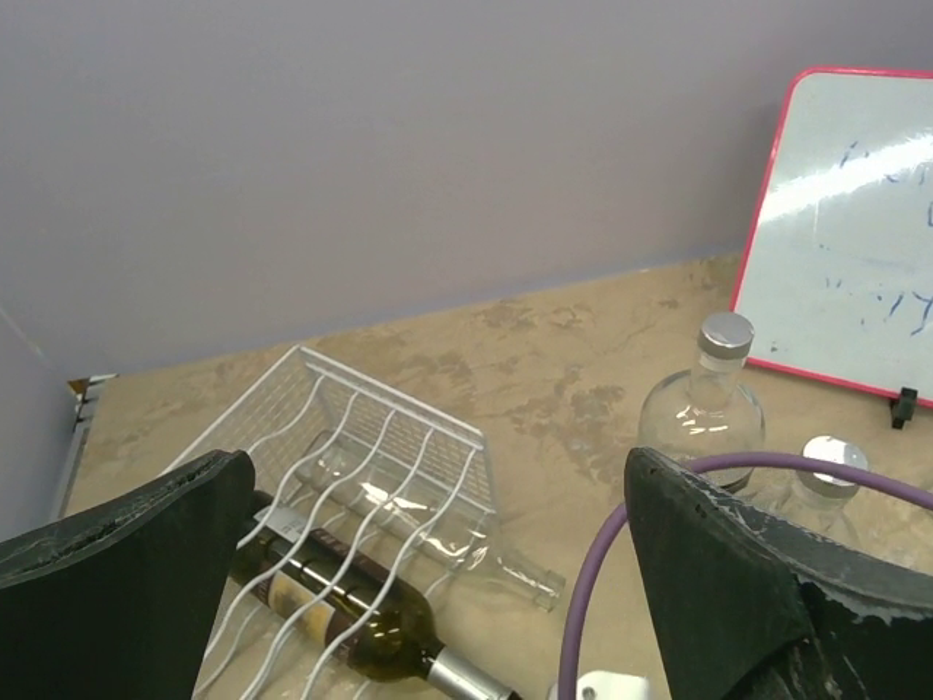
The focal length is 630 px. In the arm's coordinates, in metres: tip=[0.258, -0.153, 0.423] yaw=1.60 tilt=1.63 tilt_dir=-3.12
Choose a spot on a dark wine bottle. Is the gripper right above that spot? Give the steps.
Dark wine bottle: pixel (395, 649)
Going straight down, the gripper lands: below the image
Gap right in the image ≈ -0.077 m
Gap up in the image ≈ 0.087 m
Image right, in the arm's axes = (cos(yaw), sin(yaw)) = (cos(1.60), sin(1.60)) = (-0.029, 1.000)
Image up, in the arm's axes = (-sin(yaw), cos(yaw)) = (-1.000, -0.029)
Move = gap right × image right + gap up × image up = -0.077 × (-0.029, 1.000) + 0.087 × (-1.000, -0.029) = (-0.085, -0.080) m
Goal = tip + move = (0.258, -0.153) + (-0.085, -0.080) = (0.173, -0.233) m
Length of the move = √((-0.085)² + (-0.080)²) = 0.117 m
Lined up (within 0.02 m)? 0.117 ≥ 0.02, so no
